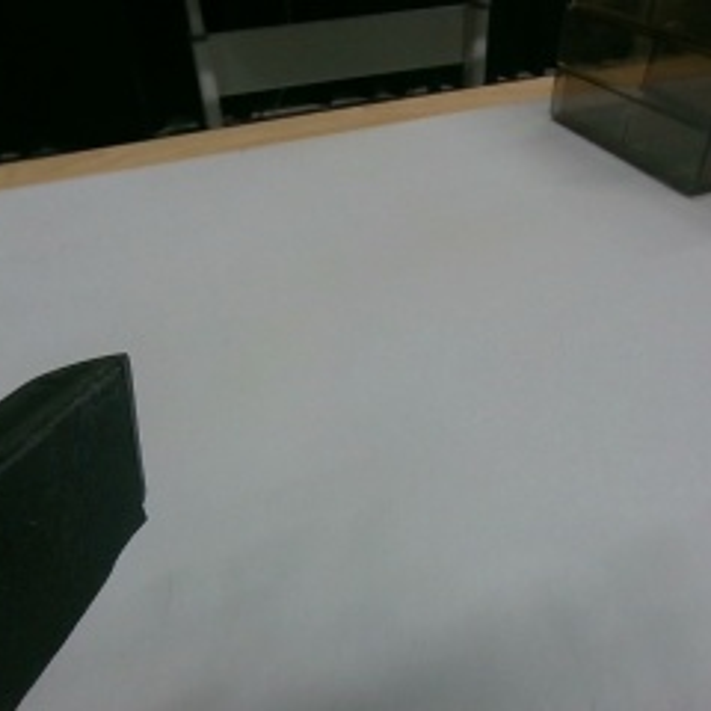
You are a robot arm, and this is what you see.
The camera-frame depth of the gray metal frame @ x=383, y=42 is 1504 millimeters.
